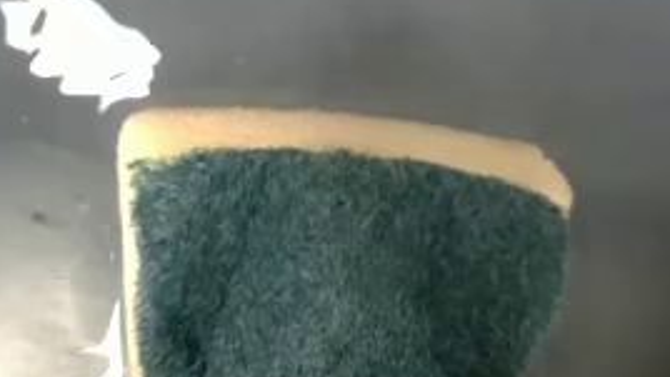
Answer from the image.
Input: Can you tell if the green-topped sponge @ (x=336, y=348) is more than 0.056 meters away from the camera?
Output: Yep
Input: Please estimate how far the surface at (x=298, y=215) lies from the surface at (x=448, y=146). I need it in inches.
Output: It's about 1.4 inches.
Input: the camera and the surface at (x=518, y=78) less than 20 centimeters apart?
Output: Yep
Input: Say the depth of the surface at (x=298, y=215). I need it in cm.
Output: Depth: 8.5 centimeters.
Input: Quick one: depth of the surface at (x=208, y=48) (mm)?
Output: Maybe 111 millimeters.
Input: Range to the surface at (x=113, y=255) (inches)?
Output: Around 4.5 inches.
